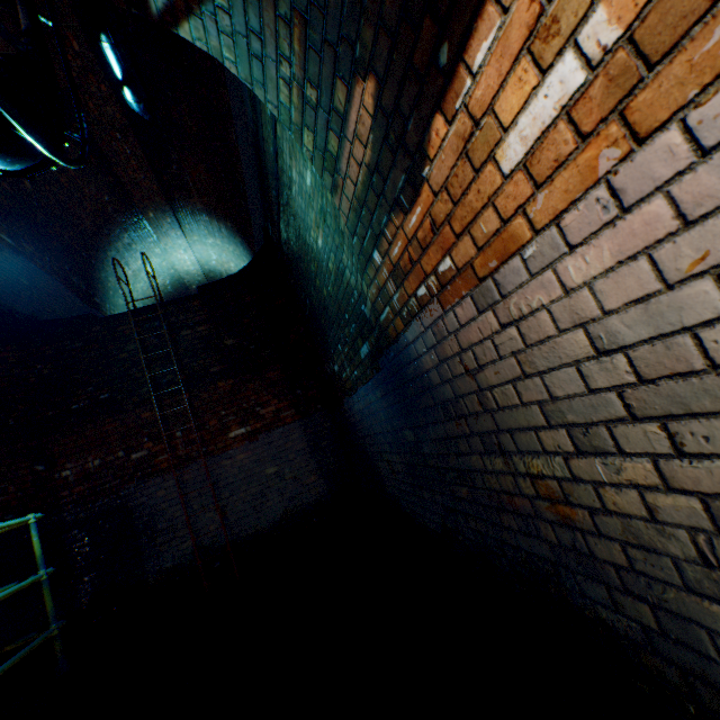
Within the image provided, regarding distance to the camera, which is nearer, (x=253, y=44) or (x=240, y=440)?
(x=253, y=44)

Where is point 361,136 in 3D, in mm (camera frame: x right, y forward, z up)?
(8, 1624, 1007)

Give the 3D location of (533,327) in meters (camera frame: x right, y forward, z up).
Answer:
(0.55, 1.14, 0.10)

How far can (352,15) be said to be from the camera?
1295 millimetres

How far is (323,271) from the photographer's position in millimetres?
3564

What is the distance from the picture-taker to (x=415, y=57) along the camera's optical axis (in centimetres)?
116

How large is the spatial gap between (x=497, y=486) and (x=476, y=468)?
16 centimetres

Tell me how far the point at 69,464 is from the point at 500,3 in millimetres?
6819

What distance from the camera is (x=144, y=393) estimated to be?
5.71m

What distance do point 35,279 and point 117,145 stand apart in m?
3.55

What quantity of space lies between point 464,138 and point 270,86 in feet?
4.40

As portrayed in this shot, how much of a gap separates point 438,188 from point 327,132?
848 mm

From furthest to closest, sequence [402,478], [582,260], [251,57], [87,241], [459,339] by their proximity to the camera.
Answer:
[87,241] > [402,478] > [251,57] > [459,339] > [582,260]

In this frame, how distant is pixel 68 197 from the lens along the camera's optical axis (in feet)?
27.9

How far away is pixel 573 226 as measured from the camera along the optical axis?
2.95 feet

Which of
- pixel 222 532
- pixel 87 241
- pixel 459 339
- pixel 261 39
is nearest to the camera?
pixel 459 339

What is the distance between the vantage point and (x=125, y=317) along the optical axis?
593cm

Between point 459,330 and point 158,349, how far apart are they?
575 centimetres

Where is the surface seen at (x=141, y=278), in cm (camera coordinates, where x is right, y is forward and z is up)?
(-770, 1266, 287)

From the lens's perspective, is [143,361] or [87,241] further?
[87,241]

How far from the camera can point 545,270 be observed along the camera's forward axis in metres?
1.02

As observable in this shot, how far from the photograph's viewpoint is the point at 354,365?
11.6ft

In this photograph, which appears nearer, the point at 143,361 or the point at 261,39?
the point at 261,39
